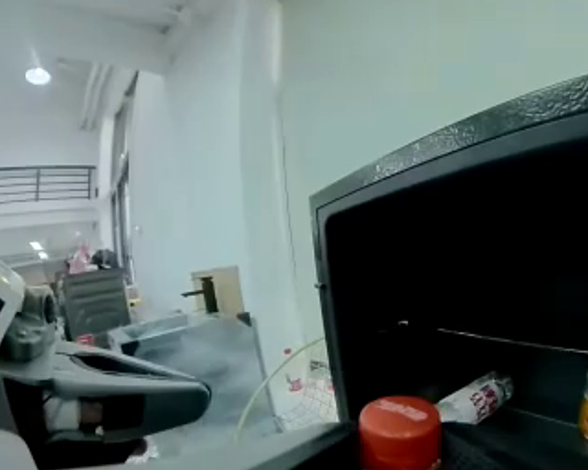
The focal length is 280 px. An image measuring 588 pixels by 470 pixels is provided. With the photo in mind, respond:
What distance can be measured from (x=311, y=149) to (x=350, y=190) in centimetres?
102.8

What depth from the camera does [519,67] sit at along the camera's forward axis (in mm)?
586

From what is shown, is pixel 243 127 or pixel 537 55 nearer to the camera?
pixel 537 55

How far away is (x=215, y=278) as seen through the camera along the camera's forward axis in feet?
4.388

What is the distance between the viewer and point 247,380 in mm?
1091

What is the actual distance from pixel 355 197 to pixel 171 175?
194.4cm

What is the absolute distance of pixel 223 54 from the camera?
148.3 centimetres

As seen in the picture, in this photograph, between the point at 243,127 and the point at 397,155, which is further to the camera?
the point at 243,127

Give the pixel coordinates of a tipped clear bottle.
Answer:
[476, 401]

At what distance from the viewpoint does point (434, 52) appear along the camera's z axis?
79.4 cm

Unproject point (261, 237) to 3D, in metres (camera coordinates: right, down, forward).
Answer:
(-0.140, 0.011, 1.281)

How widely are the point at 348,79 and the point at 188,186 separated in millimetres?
1076

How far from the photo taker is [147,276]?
252.2cm

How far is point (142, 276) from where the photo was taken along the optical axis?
8.798 ft

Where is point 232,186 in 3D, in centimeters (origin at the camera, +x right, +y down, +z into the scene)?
(-27.5, -21.5, 132.0)

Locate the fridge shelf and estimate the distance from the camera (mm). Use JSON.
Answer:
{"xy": [546, 428], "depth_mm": 238}

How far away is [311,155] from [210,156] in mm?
565

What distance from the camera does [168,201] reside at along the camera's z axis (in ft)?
6.575

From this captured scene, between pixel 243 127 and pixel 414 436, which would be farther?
pixel 243 127
